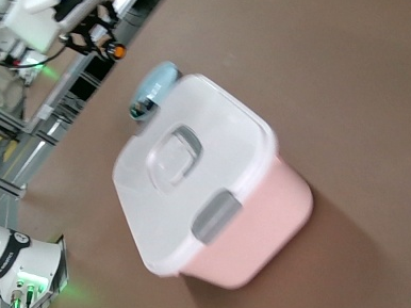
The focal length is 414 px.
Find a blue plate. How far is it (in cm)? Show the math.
Position in the image: (156, 85)
Opposite edges: (133, 118), (173, 63)
Size in the image = √((173 - 133)² + (118 - 63)²) = 68 px
Actual size ≈ 18.4 cm
Depth = focal length · actual size / size in the image = 414 · 18.4 / 68 = 112.0 cm
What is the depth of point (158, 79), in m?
1.145
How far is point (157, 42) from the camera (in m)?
1.327
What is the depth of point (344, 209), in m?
0.541
